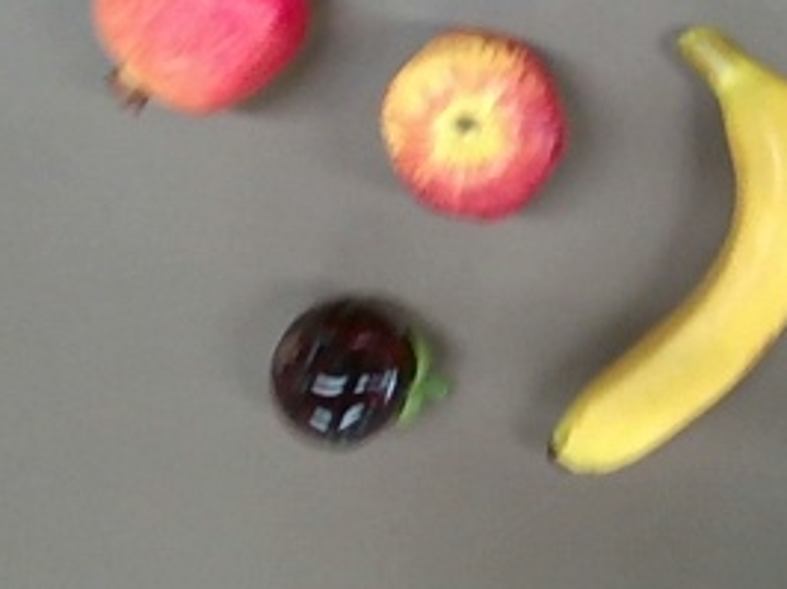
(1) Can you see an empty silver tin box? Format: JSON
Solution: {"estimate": false}
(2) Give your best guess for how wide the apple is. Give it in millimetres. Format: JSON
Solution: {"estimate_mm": 68}
